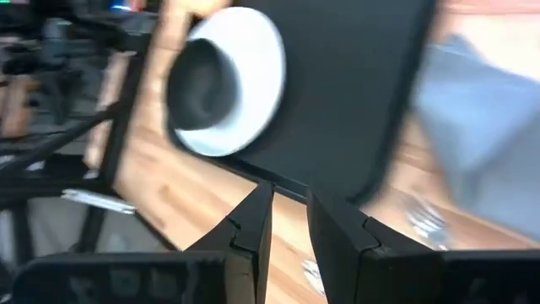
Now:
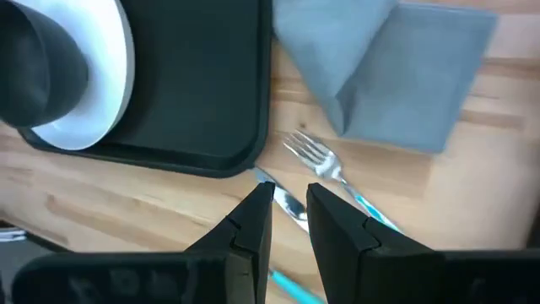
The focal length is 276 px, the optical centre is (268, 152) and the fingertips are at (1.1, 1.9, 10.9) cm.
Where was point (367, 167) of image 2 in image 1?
[478, 244]
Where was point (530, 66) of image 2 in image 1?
out of view
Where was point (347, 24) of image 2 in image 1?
[493, 114]
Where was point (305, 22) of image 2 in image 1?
[449, 105]
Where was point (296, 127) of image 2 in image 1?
[412, 188]
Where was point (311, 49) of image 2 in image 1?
[448, 127]
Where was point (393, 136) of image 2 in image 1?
[516, 222]
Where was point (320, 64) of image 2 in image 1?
[455, 141]
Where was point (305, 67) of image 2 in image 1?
[438, 139]
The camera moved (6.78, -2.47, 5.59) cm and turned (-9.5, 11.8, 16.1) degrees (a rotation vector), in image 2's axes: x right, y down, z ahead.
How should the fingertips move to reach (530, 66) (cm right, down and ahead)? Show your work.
Match in image 1: out of view, so can't triangulate
Estimated depth ≈ 21.2 cm
Right of the camera ≈ 20.4 cm
Down from the camera ≈ -6.7 cm
From the fingertips = (right, down, depth) - fingertips = (20.4, -6.7, 21.2) - (1.1, 1.9, 10.9) = (19.3, -8.6, 10.3) cm
Between the fingers? no
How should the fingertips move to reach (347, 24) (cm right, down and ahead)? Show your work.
Match in image 1: (493, 114)
Lens distortion: small
With the camera's turn undone = (493, 114) rotated by (9.5, -11.8, -16.1) degrees = (397, 25)
Parallax in x = 397 - 347 = 50 px
Pixels from centre = 397 - 268 = 129 px
Depth = (focal length × move right - pixels from centre × move ahead) / parallax = (276 × 6.78 - 129 × 5.59) / 50 = (1871.28 - 721.11) / 50 = 1150.17 / 50 = 23.0 cm
Right of the camera ≈ 6.7 cm
Down from the camera ≈ -10.8 cm
From the fingertips = (right, down, depth) - fingertips = (6.7, -10.8, 23.0) - (1.1, 1.9, 10.9) = (5.6, -12.7, 12.1) cm
Between the fingers? no
